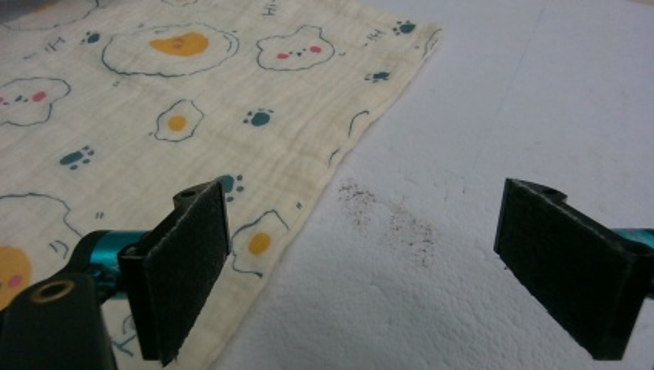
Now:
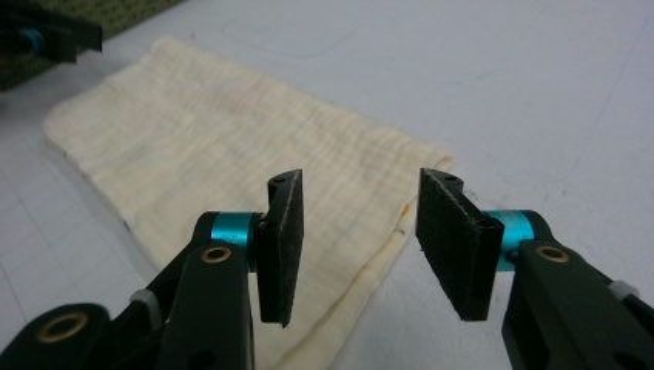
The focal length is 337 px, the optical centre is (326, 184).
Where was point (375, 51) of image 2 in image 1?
[277, 27]
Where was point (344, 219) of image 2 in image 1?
hidden
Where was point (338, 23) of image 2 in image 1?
out of view
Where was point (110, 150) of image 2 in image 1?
out of view
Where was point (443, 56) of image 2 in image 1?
[350, 36]
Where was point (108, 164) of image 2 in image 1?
out of view
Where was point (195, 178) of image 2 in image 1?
[31, 181]
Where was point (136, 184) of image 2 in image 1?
out of view
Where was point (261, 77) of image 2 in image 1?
[138, 52]
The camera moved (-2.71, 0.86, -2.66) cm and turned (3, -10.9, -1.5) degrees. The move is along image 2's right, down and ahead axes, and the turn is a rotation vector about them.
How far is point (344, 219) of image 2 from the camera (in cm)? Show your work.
In image 1: hidden, so can't triangulate
Estimated depth ≈ 17.7 cm
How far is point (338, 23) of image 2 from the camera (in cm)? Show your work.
In image 1: out of view, so can't triangulate
Estimated depth ≈ 32.6 cm
